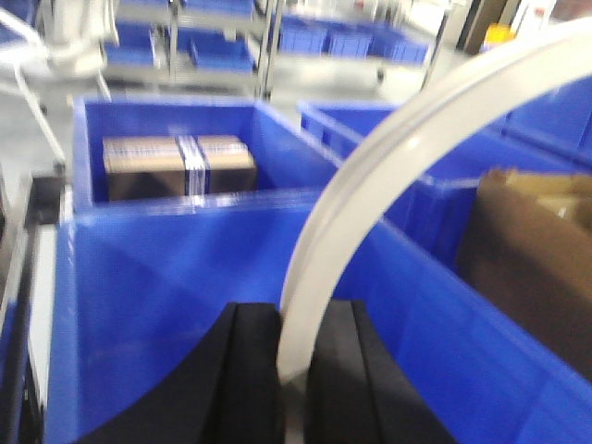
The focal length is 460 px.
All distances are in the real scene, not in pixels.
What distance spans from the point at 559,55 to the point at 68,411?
0.863 feet

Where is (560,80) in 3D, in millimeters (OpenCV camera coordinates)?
(57, -26, 95)

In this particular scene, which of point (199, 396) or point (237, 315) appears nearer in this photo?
point (199, 396)

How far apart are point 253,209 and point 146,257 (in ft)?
0.385

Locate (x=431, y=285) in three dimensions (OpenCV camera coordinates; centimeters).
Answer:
(13.1, 7.4, 40.9)

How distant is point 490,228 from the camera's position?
555mm

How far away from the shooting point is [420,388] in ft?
1.419

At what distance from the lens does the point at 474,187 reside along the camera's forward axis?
59.8cm

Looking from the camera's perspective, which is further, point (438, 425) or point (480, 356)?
point (480, 356)

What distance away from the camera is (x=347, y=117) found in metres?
0.964

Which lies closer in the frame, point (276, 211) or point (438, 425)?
point (438, 425)

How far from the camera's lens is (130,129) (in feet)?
2.602

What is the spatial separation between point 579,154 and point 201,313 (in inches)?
27.89

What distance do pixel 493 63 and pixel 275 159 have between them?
0.696 metres

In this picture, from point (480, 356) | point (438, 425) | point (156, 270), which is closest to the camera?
point (438, 425)

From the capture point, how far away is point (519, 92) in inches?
3.74

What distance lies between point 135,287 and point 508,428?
1.141ft

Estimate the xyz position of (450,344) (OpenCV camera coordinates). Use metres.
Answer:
(0.141, 0.121, 0.391)

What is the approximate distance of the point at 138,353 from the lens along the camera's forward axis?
48.4 cm

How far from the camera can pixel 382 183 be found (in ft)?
0.316

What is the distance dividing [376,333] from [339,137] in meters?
0.748

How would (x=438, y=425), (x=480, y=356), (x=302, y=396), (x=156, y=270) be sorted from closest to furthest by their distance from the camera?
1. (x=438, y=425)
2. (x=302, y=396)
3. (x=480, y=356)
4. (x=156, y=270)

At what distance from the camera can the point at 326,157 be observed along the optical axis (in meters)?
0.629
